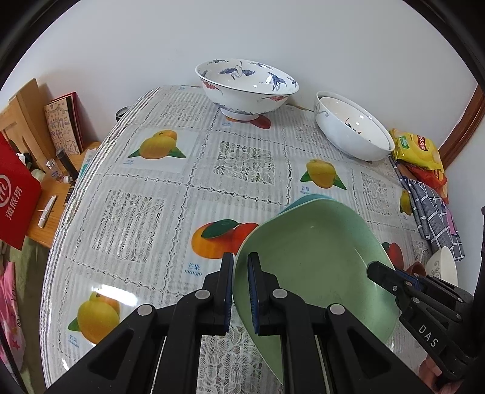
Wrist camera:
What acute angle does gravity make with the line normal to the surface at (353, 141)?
around 70 deg
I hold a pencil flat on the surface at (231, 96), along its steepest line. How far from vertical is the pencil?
around 23 deg
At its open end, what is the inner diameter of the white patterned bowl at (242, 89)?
around 17 cm
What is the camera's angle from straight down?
around 35 deg
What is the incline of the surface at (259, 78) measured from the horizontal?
around 68 deg
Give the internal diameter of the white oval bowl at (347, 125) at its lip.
around 19 cm
